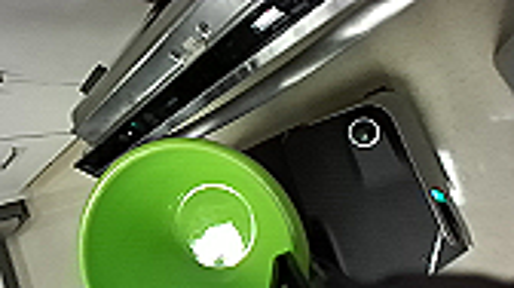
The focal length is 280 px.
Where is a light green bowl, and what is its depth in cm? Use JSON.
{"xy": [157, 225], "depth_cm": 20.4}
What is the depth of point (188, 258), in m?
0.20
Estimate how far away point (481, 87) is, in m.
0.63
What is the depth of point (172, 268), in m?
0.20
